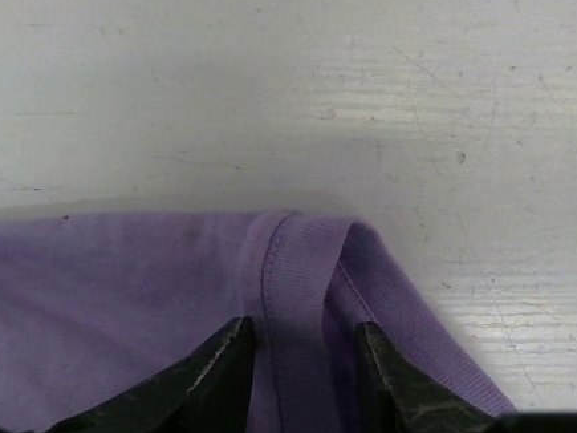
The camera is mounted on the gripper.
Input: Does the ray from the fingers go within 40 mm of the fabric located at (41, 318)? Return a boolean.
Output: False
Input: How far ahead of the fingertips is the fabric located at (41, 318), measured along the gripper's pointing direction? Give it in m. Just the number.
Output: 0.010
